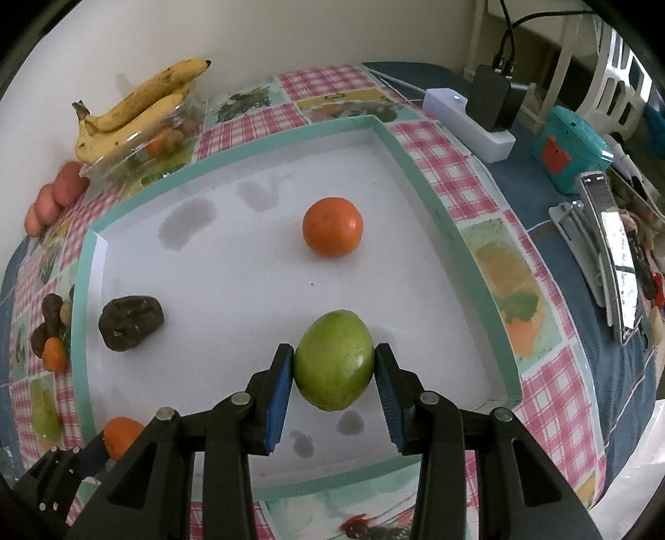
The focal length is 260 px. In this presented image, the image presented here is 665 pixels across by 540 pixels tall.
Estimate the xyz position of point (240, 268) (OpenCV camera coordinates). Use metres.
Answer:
(-0.060, -0.011, 0.161)

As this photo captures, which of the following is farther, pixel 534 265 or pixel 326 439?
pixel 534 265

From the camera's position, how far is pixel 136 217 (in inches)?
7.12

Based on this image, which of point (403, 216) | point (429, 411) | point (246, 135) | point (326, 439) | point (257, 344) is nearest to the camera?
point (429, 411)

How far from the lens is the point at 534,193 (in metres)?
0.182

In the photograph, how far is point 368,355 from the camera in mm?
105

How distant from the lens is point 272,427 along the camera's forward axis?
6.8 centimetres

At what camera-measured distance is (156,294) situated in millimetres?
159

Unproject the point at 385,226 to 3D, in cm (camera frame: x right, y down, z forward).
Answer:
(3.7, -4.0, 16.6)

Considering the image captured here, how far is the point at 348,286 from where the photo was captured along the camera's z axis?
153 mm

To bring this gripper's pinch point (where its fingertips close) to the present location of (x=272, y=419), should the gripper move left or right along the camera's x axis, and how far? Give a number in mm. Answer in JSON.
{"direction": "left", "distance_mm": 19}

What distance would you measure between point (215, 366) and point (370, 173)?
0.176 metres

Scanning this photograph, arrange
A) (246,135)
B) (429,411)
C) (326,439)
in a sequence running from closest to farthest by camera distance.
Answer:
(429,411) < (326,439) < (246,135)

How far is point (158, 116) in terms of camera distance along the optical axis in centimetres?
19.4

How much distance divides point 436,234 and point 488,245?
0.167 feet

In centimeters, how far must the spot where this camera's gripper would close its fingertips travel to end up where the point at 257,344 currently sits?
4.6

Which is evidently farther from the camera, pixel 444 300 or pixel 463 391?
pixel 444 300

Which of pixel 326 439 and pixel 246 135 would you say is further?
pixel 246 135

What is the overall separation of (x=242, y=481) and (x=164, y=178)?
0.216 meters

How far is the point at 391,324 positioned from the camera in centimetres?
14.2

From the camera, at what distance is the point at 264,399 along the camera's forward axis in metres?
0.077

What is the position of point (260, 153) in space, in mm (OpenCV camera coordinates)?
(-57, -106, 180)

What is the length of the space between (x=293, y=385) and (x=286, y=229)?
102 millimetres

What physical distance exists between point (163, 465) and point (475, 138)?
12.17 inches

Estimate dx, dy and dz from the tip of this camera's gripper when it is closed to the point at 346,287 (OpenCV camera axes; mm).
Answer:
(8, -35, 23)

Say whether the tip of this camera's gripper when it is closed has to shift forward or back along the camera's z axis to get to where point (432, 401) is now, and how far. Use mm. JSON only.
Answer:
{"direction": "back", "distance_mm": 57}

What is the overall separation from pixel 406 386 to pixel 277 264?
0.110m
